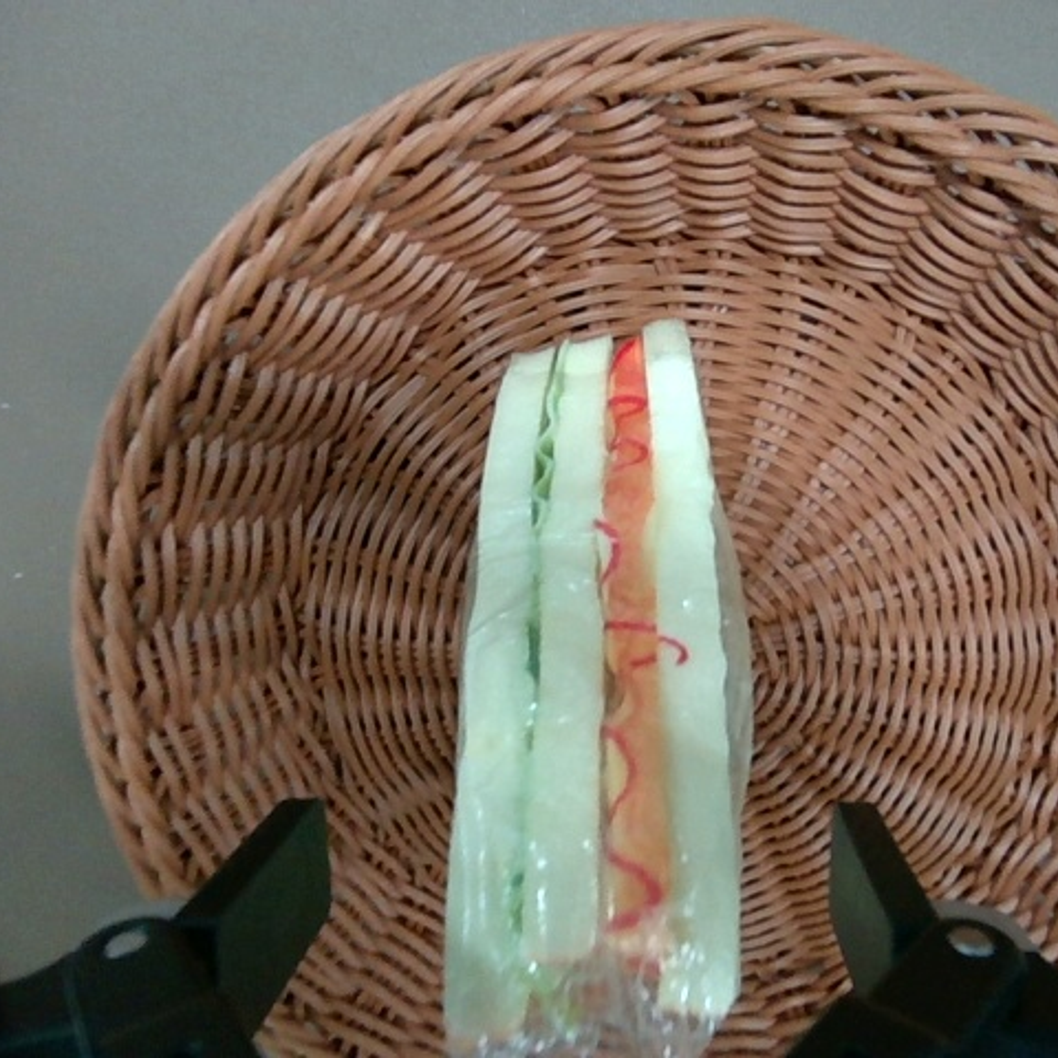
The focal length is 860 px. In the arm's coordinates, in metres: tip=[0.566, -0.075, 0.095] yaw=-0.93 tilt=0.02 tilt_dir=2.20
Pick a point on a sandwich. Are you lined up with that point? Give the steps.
Sandwich: at (594, 706)
Spot straight below the gripper: (586, 814)
Error right in the image ≈ 0.003 m
Error up in the image ≈ 0.024 m
Image right, in the arm's axes = (cos(yaw), sin(yaw)) = (cos(-0.93), sin(-0.93)) = (0.598, -0.802)
Image up, in the arm's axes = (-sin(yaw), cos(yaw)) = (0.802, 0.598)
Move = error right × image right + error up × image up = 0.003 × (0.598, -0.802) + 0.024 × (0.802, 0.598) = (0.021, 0.012) m
Goal = tip + move = (0.566, -0.075) + (0.021, 0.012) = (0.587, -0.063) m
Length of the move = √(0.021² + 0.012²) = 0.024 m
Lined up (within 0.02 m)? 0.024 ≥ 0.02, so no
